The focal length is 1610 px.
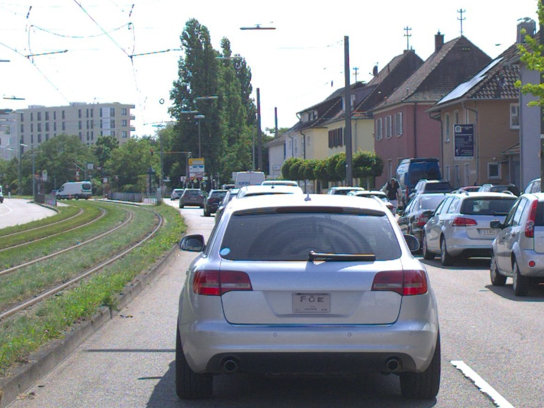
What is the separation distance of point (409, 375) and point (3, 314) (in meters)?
8.48

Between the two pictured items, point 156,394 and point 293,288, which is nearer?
point 293,288

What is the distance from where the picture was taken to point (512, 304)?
21143mm

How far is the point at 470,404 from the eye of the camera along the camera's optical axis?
37.6ft

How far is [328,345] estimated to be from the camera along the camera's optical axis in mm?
10098

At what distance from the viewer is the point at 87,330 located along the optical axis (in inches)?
615

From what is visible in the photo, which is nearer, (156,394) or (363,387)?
(363,387)

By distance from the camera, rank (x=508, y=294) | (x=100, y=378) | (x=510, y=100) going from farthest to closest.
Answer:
(x=510, y=100) → (x=508, y=294) → (x=100, y=378)

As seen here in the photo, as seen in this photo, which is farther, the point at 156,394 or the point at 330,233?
the point at 156,394

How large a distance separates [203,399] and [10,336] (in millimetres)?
4204

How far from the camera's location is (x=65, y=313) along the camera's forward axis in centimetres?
1698

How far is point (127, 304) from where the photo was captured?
18907mm

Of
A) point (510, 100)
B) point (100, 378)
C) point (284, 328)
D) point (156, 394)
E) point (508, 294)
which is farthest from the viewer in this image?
point (510, 100)

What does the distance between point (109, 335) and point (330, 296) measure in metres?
6.74

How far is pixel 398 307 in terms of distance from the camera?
1024cm

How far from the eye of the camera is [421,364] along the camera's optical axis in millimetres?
10147

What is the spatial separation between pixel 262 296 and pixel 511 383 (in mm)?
3270

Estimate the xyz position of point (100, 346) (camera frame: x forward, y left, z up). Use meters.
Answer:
(15.48, 1.65, -1.36)

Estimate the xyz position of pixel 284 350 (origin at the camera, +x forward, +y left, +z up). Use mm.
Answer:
(10095, -74, -913)

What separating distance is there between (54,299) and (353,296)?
10.3 metres

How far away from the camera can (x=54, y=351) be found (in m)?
13.7

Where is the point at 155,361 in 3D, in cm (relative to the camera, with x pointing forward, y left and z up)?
(1418, 103, -138)

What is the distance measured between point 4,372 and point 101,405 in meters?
1.04
